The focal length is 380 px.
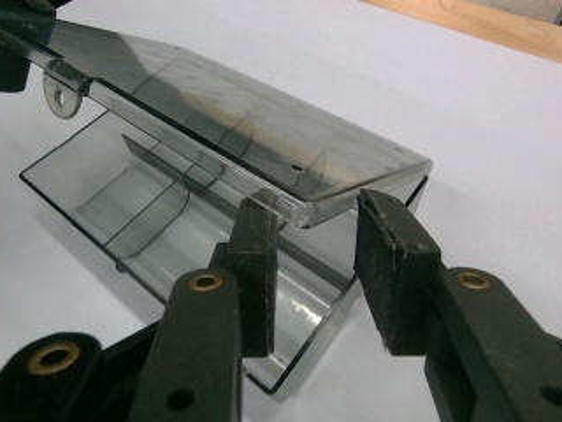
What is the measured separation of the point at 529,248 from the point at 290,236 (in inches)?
5.13

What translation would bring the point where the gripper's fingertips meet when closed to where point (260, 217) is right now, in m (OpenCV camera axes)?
(-0.018, -0.007, -0.020)

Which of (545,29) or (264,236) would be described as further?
(545,29)

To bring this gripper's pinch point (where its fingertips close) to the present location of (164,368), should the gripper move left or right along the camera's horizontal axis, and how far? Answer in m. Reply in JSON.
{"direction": "left", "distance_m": 0.029}

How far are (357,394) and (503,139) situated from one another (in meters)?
0.19

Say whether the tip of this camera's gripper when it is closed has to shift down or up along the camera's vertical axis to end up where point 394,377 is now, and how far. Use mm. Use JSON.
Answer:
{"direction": "down", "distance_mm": 68}

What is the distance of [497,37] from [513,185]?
0.684 ft

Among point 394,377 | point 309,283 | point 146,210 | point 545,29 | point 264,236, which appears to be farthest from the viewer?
point 545,29

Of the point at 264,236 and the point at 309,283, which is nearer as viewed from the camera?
the point at 264,236

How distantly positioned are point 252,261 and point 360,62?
272mm

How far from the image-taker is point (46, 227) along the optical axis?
9.57 inches

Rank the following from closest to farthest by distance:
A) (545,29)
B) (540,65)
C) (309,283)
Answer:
(309,283), (540,65), (545,29)

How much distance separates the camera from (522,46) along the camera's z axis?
0.34 metres

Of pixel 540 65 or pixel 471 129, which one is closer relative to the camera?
pixel 471 129

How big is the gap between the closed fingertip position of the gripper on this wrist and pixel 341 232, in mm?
104

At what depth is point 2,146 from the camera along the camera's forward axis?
11.63 inches

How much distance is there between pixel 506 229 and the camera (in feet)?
0.68

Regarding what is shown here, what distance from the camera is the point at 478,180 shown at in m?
0.23

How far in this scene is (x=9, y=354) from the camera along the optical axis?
20.1 centimetres

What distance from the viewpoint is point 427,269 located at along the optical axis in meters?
0.07

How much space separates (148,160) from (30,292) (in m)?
0.10

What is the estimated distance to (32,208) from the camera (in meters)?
0.25

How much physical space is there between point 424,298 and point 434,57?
0.931 ft

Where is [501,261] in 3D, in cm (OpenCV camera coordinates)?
(11.8, 2.7, 19.8)

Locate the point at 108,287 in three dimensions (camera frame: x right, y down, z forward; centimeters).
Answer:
(-9.6, 4.3, 21.5)

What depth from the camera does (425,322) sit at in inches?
3.03

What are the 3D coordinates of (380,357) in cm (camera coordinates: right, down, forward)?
(4.7, 7.0, 17.8)
